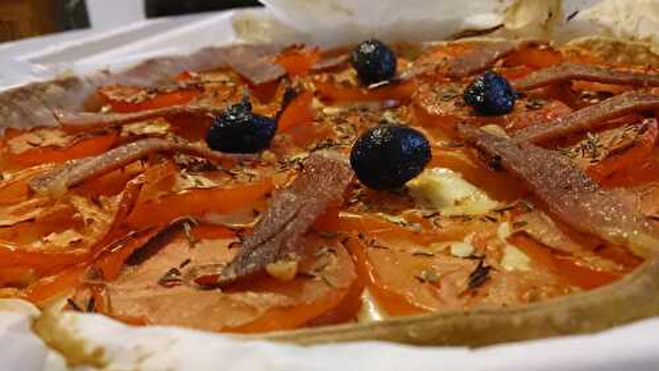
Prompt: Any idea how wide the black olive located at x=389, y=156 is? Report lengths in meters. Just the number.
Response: 0.018

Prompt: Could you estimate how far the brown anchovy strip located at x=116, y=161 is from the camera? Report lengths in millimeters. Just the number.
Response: 331

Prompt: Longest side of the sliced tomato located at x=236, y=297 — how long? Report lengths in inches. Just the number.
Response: 2.3

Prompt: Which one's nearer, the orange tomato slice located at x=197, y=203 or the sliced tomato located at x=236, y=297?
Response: sliced tomato

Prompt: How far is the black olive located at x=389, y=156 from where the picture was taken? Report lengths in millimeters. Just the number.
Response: 311

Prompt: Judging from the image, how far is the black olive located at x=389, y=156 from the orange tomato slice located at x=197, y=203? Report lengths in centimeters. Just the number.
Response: 5.6

